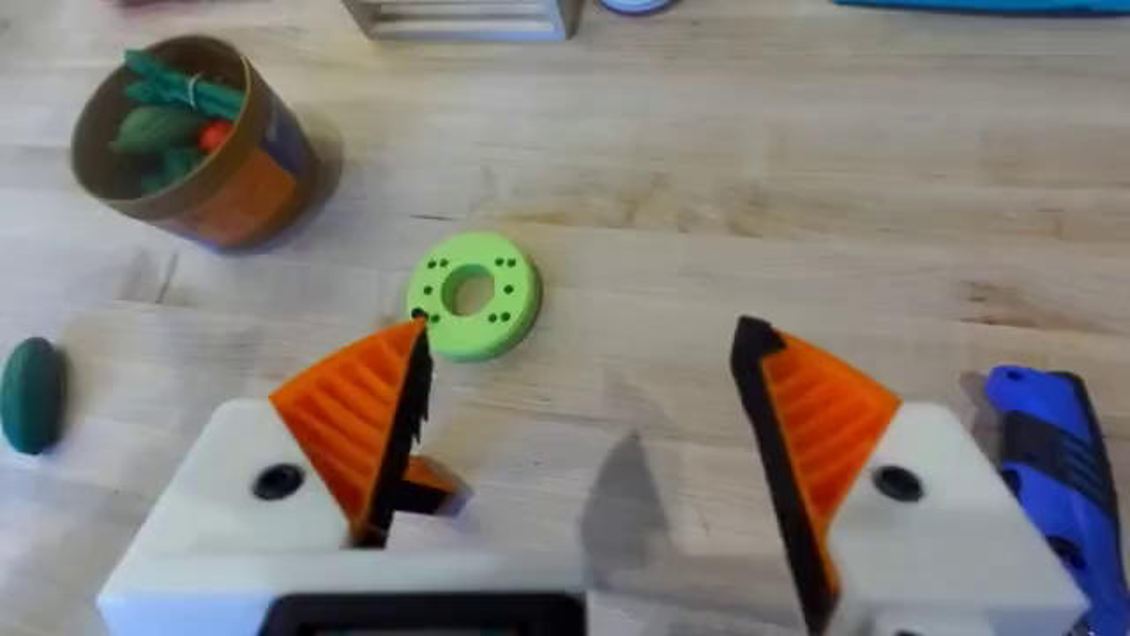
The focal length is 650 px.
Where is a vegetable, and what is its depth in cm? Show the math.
Pixel: (29, 393)
Endpoints: (34, 338), (34, 454)
Span in the image = 454 - 338 = 116 px
Physical span ~ 8.8 cm
Depth = focal length * physical span / span in the image = 650 * 8.8 / 116 = 49.3 cm
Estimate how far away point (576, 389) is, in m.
0.407
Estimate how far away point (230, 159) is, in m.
0.421
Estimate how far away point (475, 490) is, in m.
0.398
